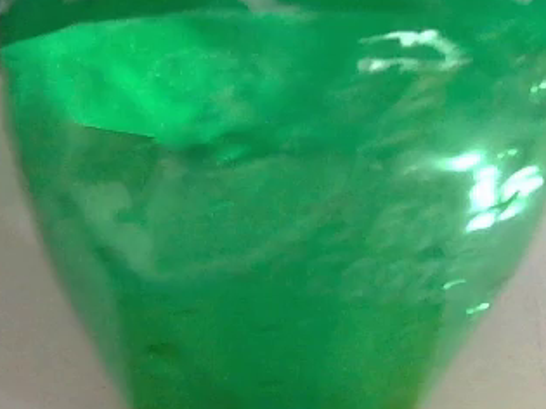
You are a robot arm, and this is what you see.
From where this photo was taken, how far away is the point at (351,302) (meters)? around 0.062 m
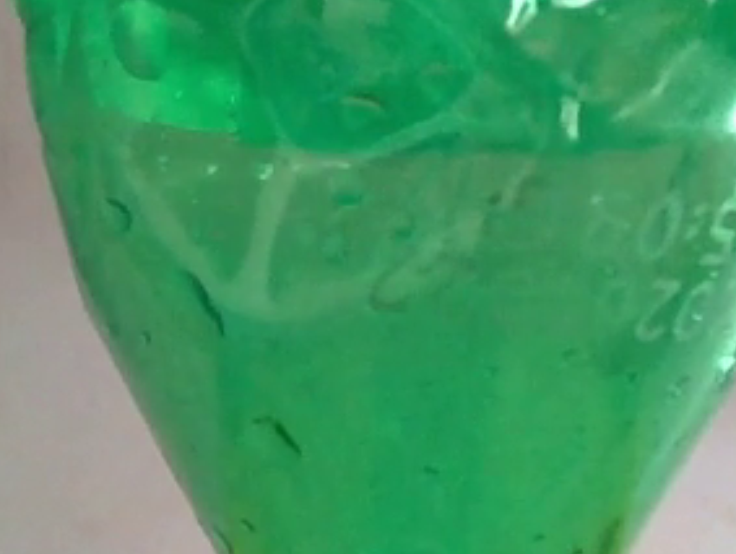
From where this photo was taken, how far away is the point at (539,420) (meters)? around 0.063 m
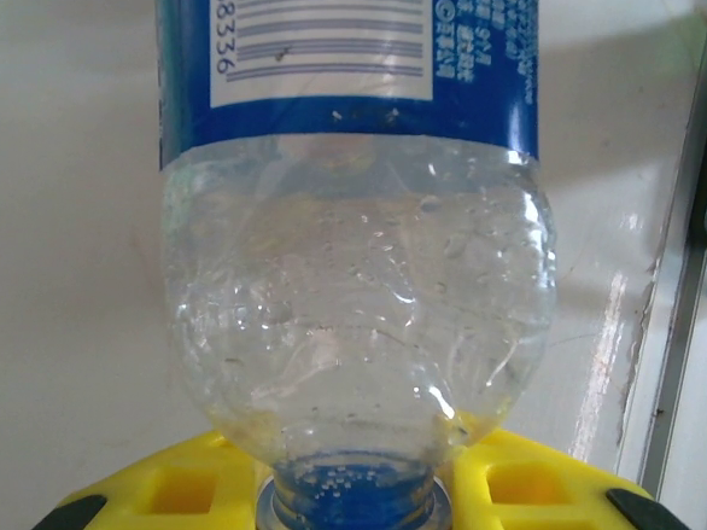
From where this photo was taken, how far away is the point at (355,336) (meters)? around 0.066 m
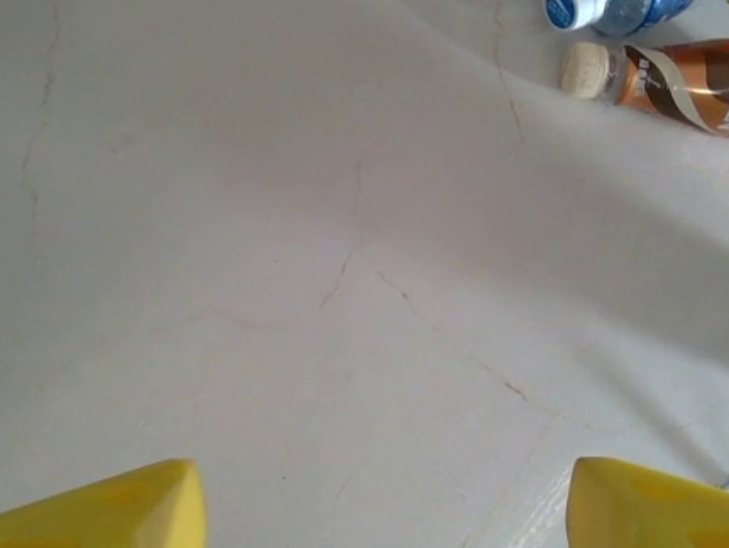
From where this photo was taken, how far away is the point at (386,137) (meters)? around 0.371 m
